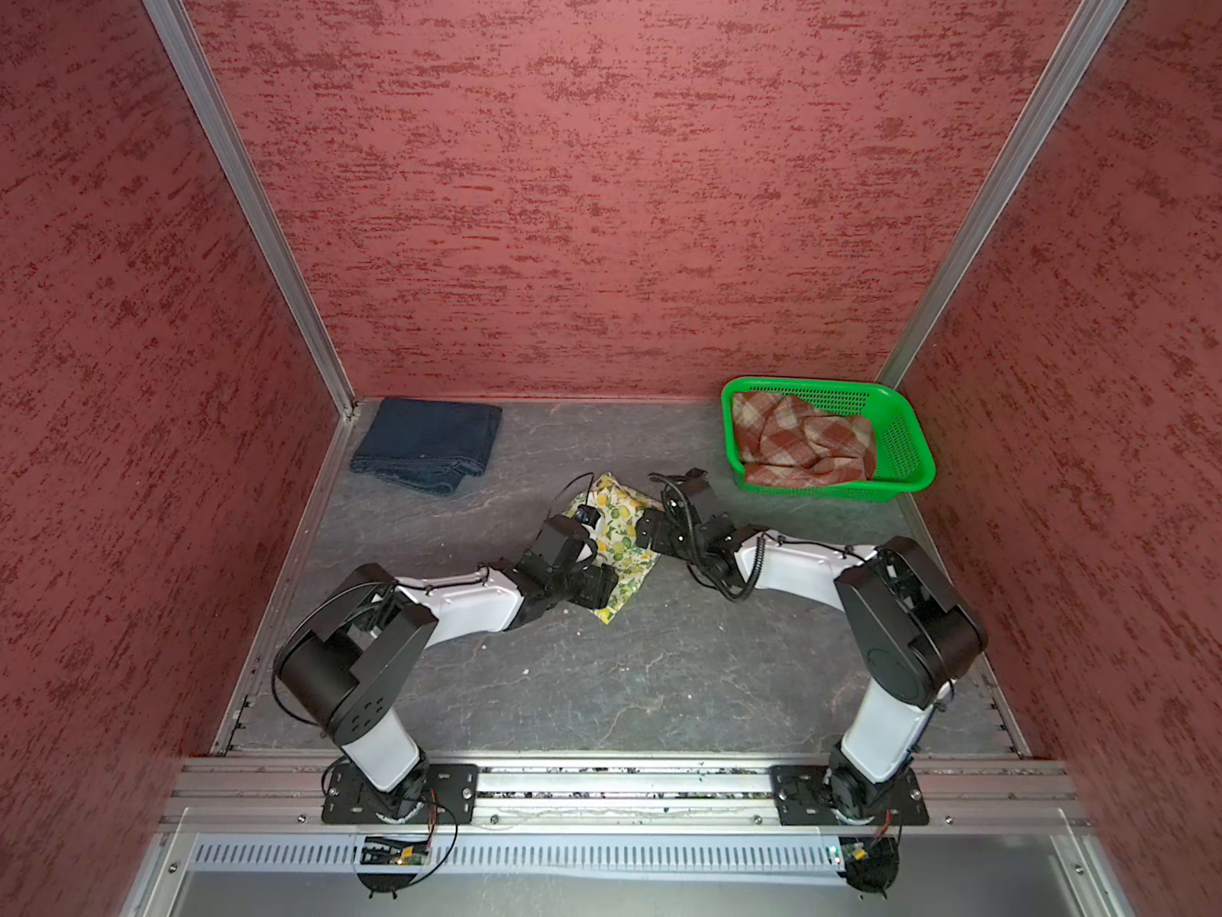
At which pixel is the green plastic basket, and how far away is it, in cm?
(903, 458), 108.6 cm
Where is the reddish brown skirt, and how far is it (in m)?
(780, 442), 1.112 m
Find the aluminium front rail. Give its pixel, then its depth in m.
(221, 786), 1.348 m
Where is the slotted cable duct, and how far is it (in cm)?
(208, 854), 71.2 cm
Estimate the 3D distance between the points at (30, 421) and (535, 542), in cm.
55.2
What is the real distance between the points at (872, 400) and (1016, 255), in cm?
35.5
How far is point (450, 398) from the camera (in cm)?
123.8
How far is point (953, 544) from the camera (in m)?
1.022
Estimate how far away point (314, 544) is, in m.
1.024
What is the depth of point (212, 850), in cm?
71.2
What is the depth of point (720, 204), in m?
0.920
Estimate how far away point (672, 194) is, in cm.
90.6
